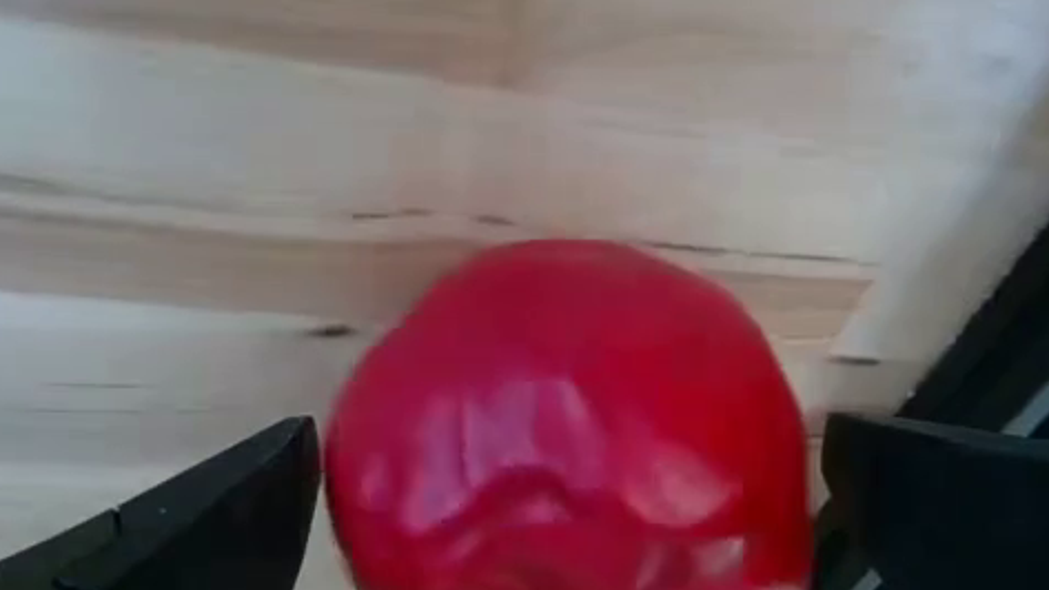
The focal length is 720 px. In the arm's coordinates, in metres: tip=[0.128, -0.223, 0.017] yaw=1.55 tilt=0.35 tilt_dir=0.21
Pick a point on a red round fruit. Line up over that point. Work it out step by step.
Red round fruit: pixel (566, 464)
Where the gripper would land: (579, 443)
Error right in the picture ≈ -0.005 m
Error up in the picture ≈ 0.018 m (measured in the arm's xy plane; from this camera angle, the point appears below the landing spot)
Picture right, in the arm's axes = (cos(yaw), sin(yaw)) = (cos(1.55), sin(1.55)) = (0.021, 1.000)
Picture up, in the arm's axes = (-sin(yaw), cos(yaw)) = (-1.000, 0.021)
Move = error right × picture right + error up × picture up = -0.005 × (0.021, 1.000) + 0.018 × (-1.000, 0.021) = (-0.018, -0.005) m
Target = tip + move = (0.128, -0.223) + (-0.018, -0.005) = (0.110, -0.228) m
Length of the move = √((-0.018)² + (-0.005)²) = 0.019 m
Already lined up (within 0.02 m)? 0.019 < 0.02, so yes
